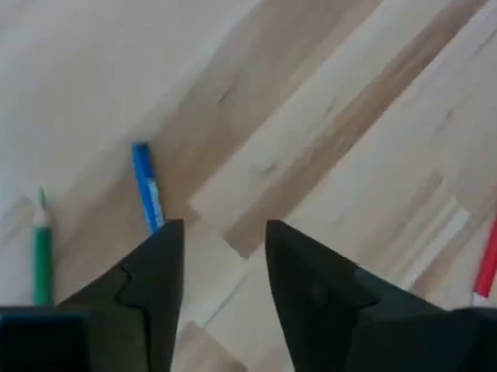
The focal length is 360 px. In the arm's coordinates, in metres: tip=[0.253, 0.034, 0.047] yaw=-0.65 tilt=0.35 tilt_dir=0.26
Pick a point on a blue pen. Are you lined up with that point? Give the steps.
Blue pen: pixel (146, 184)
Spot straight below the gripper: (191, 207)
Offset right in the picture ≈ -0.020 m
Offset up in the picture ≈ 0.012 m
Picture right, in the arm's axes = (cos(yaw), sin(yaw)) = (cos(-0.65), sin(-0.65)) = (0.796, -0.605)
Picture up, in the arm's axes = (-sin(yaw), cos(yaw)) = (0.605, 0.796)
Move = offset right × picture right + offset up × picture up = -0.020 × (0.796, -0.605) + 0.012 × (0.605, 0.796) = (-0.009, 0.022) m
Goal = tip + move = (0.253, 0.034) + (-0.009, 0.022) = (0.244, 0.056) m
Distance to move = √((-0.009)² + 0.022²) = 0.024 m
Lined up (within 0.02 m)? 0.024 ≥ 0.02, so no
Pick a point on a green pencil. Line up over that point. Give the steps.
Green pencil: pixel (41, 255)
Spot straight below the gripper: (191, 207)
Offset right in the picture ≈ -0.066 m
Offset up in the picture ≈ -0.019 m
Picture right, in the arm's axes = (cos(yaw), sin(yaw)) = (cos(-0.65), sin(-0.65)) = (0.796, -0.605)
Picture up, in the arm's axes = (-sin(yaw), cos(yaw)) = (0.605, 0.796)
Move = offset right × picture right + offset up × picture up = -0.066 × (0.796, -0.605) + (-0.019) × (0.605, 0.796) = (-0.064, 0.025) m
Goal = tip + move = (0.253, 0.034) + (-0.064, 0.025) = (0.189, 0.059) m
Distance to move = √((-0.064)² + 0.025²) = 0.069 m
Lined up already (within 0.02 m)? 0.069 ≥ 0.02, so no
